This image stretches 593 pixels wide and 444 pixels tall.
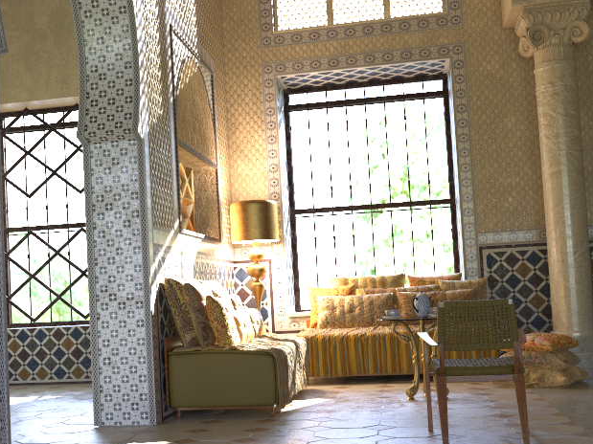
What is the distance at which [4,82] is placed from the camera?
48.5 ft

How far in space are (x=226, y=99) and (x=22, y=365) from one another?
19.0 feet

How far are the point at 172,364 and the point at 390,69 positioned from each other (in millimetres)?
7065

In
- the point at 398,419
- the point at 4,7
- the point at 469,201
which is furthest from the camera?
the point at 4,7

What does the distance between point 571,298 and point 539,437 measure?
17.9ft

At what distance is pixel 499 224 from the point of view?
13.6 m

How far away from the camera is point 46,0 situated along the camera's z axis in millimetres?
14807

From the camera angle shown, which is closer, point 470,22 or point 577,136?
point 577,136

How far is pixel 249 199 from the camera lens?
14.1 m

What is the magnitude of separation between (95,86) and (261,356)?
3.49 meters

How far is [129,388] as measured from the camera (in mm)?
8975

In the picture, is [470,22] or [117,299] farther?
[470,22]

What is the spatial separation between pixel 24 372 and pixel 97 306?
239 inches

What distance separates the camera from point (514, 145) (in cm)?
1364

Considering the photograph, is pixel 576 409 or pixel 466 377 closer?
pixel 466 377

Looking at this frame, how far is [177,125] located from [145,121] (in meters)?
1.43

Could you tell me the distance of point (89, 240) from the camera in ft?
30.0

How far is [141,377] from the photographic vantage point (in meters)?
8.97

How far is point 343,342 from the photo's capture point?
487 inches

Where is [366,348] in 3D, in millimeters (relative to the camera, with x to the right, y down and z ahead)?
(1004, 1837, 12323)

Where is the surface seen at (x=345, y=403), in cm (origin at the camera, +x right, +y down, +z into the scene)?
(58, 218, 1018)

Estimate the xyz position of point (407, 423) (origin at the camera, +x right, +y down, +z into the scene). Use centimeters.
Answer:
(109, 200, 844)

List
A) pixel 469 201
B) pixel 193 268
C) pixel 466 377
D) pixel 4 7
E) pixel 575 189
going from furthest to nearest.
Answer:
pixel 4 7 → pixel 469 201 → pixel 575 189 → pixel 193 268 → pixel 466 377
